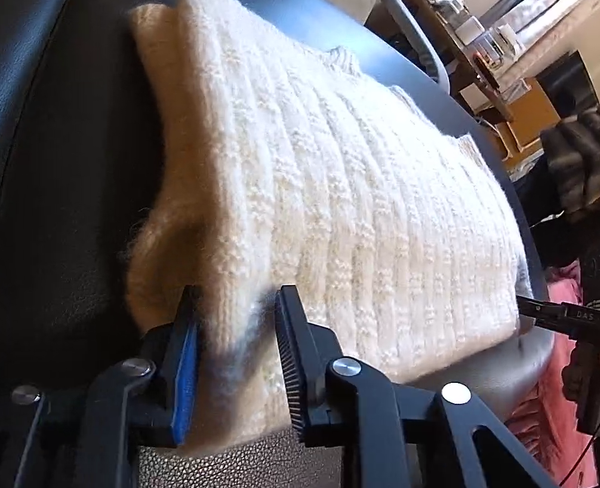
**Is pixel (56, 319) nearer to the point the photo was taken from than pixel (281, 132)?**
Yes

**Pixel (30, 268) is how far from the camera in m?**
Roughly 0.103 m

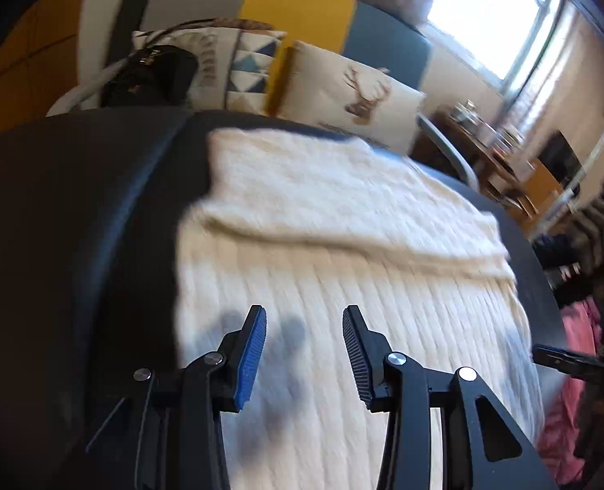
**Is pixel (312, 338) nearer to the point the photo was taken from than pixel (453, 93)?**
Yes

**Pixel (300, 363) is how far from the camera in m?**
Roughly 0.128 m

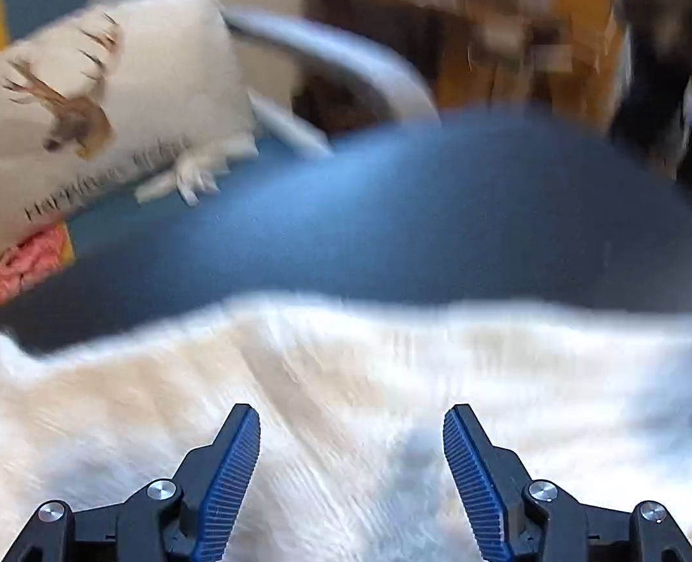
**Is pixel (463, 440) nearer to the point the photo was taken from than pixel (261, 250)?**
Yes

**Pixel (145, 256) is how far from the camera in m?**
Roughly 0.183 m

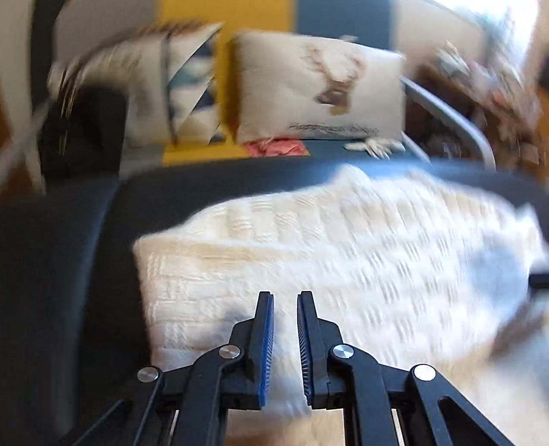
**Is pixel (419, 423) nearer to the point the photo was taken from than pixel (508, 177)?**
Yes

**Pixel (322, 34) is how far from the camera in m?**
Roughly 0.587 m

